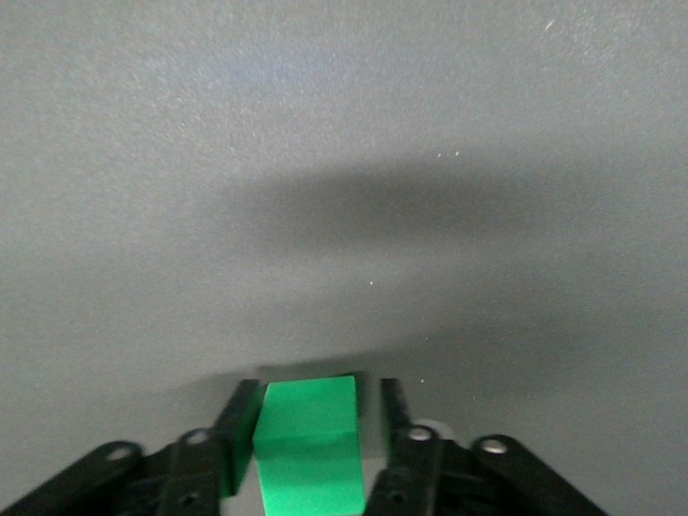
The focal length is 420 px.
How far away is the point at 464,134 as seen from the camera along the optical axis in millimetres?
139

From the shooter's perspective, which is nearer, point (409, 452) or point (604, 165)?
point (409, 452)

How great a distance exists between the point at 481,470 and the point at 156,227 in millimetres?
126

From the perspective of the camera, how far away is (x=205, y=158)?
0.140 meters

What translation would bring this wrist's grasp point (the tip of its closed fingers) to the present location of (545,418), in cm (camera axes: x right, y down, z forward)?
(9.0, 0.1, 0.2)

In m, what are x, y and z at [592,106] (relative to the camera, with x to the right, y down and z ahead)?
(0.082, -0.052, 0.138)

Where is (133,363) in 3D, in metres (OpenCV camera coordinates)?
(-0.081, 0.038, 0.157)

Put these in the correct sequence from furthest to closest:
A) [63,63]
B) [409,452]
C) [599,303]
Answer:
[599,303], [63,63], [409,452]

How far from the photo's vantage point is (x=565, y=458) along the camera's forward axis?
6.74 inches

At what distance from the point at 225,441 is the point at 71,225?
92 millimetres

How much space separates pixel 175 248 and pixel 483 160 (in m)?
0.111

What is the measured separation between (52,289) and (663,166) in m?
0.221

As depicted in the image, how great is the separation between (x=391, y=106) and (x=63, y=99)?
0.350 ft

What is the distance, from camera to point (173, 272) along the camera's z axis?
0.149m

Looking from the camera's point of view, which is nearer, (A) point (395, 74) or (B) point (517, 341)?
(A) point (395, 74)

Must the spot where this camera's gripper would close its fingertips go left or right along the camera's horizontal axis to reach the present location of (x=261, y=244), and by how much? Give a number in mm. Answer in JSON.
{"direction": "left", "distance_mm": 20}

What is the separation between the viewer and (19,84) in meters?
0.133

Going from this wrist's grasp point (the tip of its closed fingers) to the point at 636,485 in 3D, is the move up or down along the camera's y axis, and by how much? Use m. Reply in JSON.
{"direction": "down", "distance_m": 0.032}

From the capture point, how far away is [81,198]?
0.142 m

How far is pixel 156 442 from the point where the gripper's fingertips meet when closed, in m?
0.067

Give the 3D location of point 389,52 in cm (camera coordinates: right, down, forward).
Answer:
(1.4, -6.7, 13.3)

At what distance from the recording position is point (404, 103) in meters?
0.136

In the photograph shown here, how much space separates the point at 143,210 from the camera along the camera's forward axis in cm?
14.3

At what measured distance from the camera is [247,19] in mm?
129

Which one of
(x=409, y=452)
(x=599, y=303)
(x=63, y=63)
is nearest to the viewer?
(x=409, y=452)

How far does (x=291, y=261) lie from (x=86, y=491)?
86 mm
